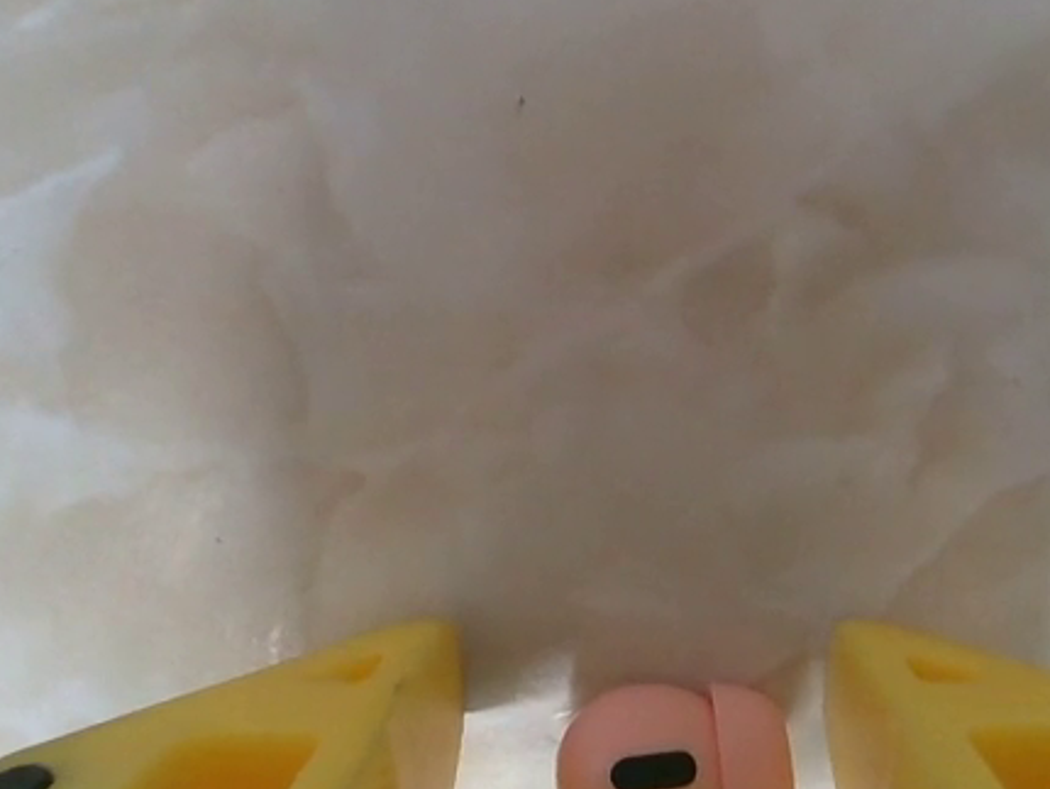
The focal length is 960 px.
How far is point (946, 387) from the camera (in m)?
0.085
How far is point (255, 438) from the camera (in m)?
0.088
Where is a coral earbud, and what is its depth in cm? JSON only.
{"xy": [670, 768], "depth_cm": 8.3}
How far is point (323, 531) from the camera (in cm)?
9.0
